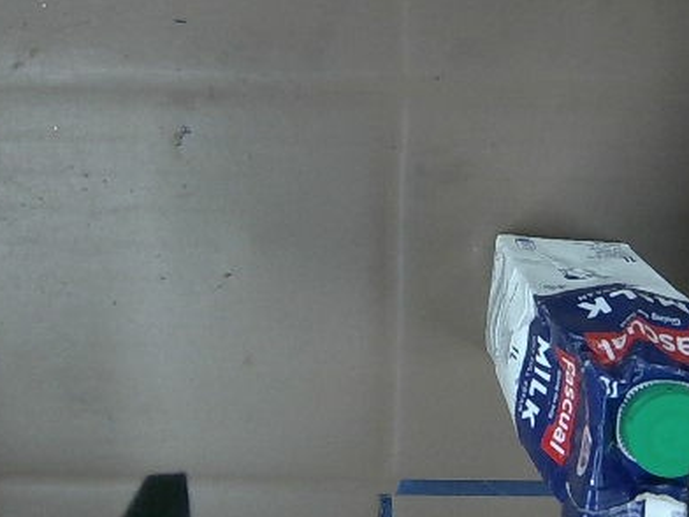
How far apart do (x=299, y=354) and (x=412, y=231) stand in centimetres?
9.6

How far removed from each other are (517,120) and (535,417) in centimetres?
16.9

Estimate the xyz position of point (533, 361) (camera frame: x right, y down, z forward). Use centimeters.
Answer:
(8.0, 4.3, 34.8)

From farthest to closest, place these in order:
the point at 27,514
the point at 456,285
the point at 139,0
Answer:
the point at 27,514
the point at 456,285
the point at 139,0

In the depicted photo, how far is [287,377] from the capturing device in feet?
1.569

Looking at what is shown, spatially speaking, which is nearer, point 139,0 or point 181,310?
point 139,0

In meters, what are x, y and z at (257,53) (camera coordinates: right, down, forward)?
(-0.047, -0.110, 0.431)

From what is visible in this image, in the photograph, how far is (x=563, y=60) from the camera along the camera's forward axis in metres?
0.427

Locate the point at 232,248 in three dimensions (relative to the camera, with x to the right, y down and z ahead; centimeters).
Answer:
(-6.2, -0.6, 46.0)

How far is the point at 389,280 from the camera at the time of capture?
462 millimetres

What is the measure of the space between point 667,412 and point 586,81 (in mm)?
215

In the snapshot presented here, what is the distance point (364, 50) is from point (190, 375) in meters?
0.210

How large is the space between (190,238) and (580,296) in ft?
0.728

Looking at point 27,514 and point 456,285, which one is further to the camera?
point 27,514

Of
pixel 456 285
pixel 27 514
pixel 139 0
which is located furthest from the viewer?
pixel 27 514

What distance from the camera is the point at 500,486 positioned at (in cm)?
49.1

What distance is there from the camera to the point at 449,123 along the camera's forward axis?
17.24 inches

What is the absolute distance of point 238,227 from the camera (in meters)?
0.456

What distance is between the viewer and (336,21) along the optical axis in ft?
1.396

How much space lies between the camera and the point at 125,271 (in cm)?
46.5

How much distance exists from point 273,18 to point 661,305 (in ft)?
0.798

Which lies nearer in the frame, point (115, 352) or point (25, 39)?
point (25, 39)

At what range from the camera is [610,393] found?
277mm
